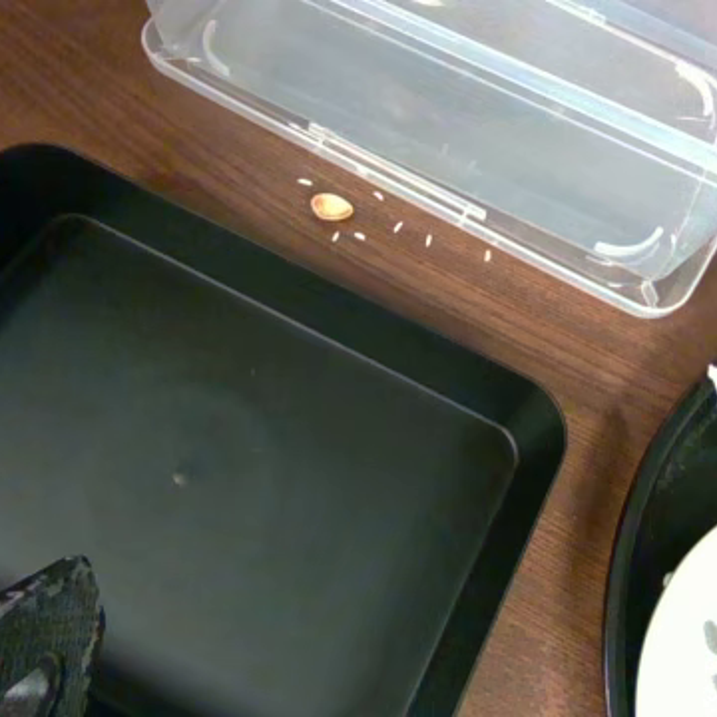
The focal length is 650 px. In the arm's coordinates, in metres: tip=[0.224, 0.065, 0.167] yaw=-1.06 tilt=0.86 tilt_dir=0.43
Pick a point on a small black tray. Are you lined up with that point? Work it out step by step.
Small black tray: at (704, 477)
Spot straight below the gripper: (376, 614)
Gap right in the picture ≈ 0.146 m
Gap up in the picture ≈ 0.059 m
Picture right, in the arm's axes = (cos(yaw), sin(yaw)) = (cos(-1.06), sin(-1.06)) = (0.489, -0.872)
Picture up, in the arm's axes = (-sin(yaw), cos(yaw)) = (0.872, 0.489)
Move = gap right × picture right + gap up × picture up = 0.146 × (0.489, -0.872) + 0.059 × (0.872, 0.489) = (0.123, -0.098) m
Target = tip + move = (0.224, 0.065) + (0.123, -0.098) = (0.347, -0.033) m
Distance to move = √(0.123² + (-0.098)²) = 0.157 m
Lined up (within 0.02 m)? 0.157 ≥ 0.02, so no
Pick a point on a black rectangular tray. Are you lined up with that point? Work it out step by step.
Black rectangular tray: at (92, 387)
Spot straight below the gripper: (376, 614)
Gap right in the picture ≈ -0.126 m
Gap up in the picture ≈ 0.091 m
Picture right, in the arm's axes = (cos(yaw), sin(yaw)) = (cos(-1.06), sin(-1.06)) = (0.489, -0.872)
Picture up, in the arm's axes = (-sin(yaw), cos(yaw)) = (0.872, 0.489)
Move = gap right × picture right + gap up × picture up = -0.126 × (0.489, -0.872) + 0.091 × (0.872, 0.489) = (0.018, 0.154) m
Target = tip + move = (0.224, 0.065) + (0.018, 0.154) = (0.242, 0.219) m
Distance to move = √(0.018² + 0.154²) = 0.155 m
Lined up (within 0.02 m)? 0.155 ≥ 0.02, so no
